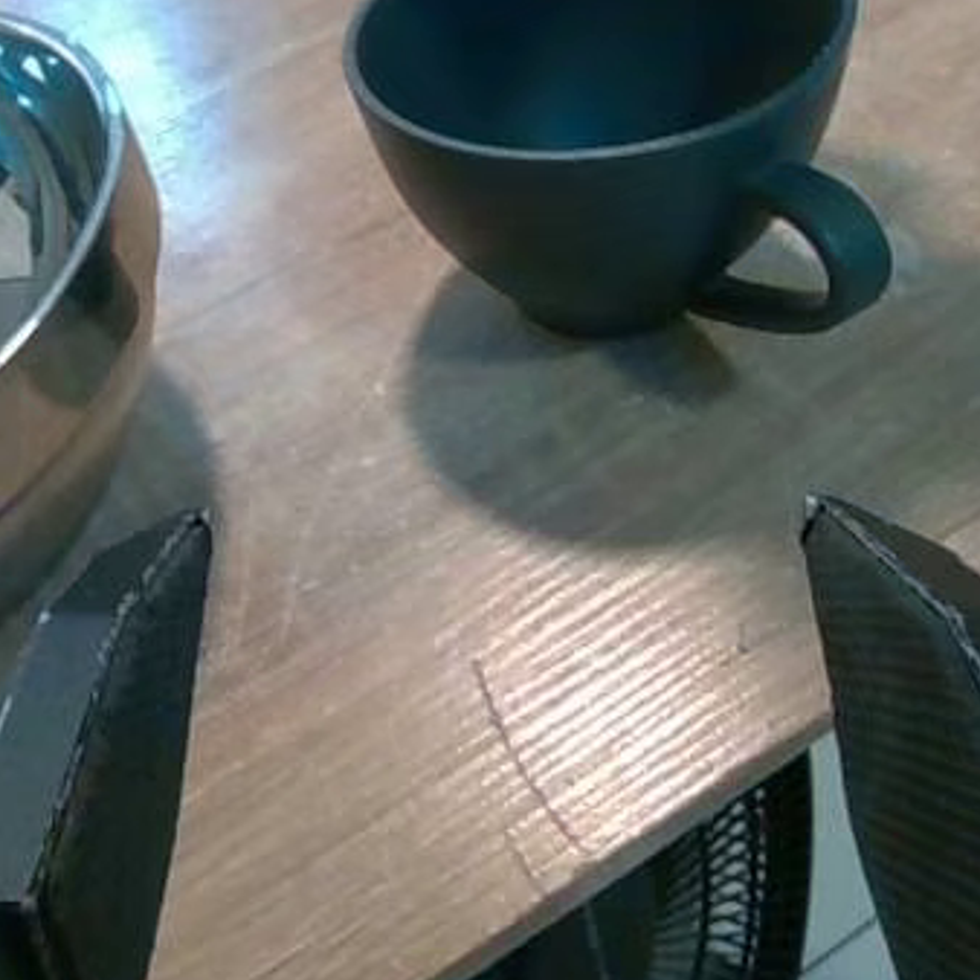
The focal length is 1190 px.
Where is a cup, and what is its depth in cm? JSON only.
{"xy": [598, 79], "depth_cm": 27.8}
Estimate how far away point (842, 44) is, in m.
0.21
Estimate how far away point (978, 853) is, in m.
0.07
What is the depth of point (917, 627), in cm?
8.6
